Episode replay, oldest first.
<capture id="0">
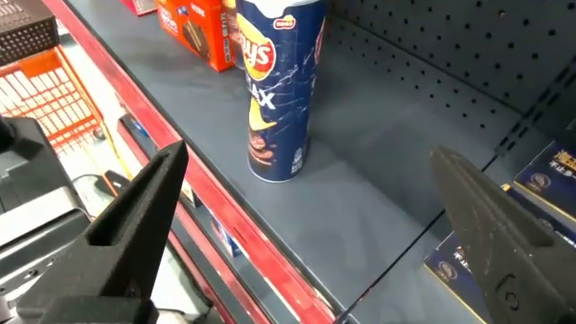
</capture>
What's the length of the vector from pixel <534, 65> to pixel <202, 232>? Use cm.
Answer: About 68.8 cm, straight-line.
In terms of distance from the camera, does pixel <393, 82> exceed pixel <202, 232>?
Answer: Nope.
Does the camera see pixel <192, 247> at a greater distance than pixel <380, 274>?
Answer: Yep.
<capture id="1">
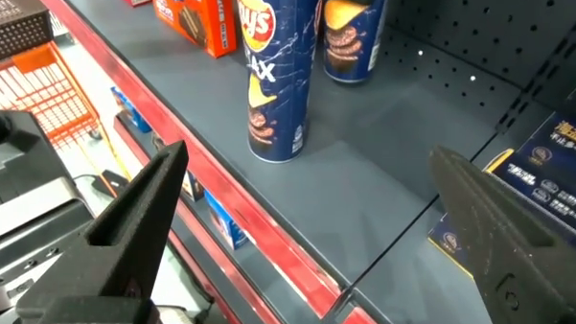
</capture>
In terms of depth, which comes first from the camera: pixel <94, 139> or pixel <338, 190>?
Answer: Pixel <338, 190>, it seems.
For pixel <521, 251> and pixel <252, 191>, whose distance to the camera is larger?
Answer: pixel <252, 191>
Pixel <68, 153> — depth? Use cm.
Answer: Estimated at 152.0 cm.
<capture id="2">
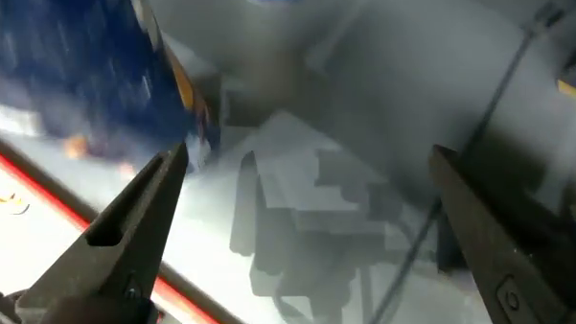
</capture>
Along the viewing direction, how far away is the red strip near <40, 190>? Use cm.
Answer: Approximately 19.6 cm.
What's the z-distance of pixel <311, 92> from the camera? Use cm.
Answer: It's 22.6 cm away.
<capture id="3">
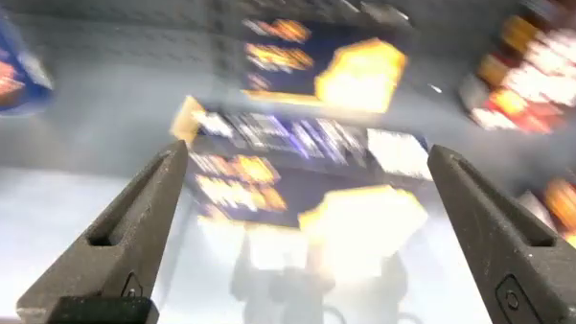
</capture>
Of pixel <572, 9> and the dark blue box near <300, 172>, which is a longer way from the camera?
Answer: Pixel <572, 9>.
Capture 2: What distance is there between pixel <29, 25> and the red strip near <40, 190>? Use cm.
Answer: They're about 17.0 cm apart.
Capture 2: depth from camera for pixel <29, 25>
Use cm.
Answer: Somewhere near 6.7 cm.
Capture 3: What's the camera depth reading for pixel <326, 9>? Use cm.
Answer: The depth is 34.8 cm.
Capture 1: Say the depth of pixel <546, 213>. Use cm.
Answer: Somewhere near 21.7 cm.
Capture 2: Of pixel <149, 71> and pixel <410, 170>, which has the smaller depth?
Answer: Pixel <149, 71> sits closer.
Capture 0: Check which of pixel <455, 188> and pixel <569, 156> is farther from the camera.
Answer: Pixel <569, 156> is the farther one.
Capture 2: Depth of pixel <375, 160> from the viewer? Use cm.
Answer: 21.5 cm.
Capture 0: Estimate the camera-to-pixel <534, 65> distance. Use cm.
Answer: Maybe 34.2 cm.
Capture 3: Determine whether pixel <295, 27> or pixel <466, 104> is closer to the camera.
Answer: Pixel <295, 27>, I think.
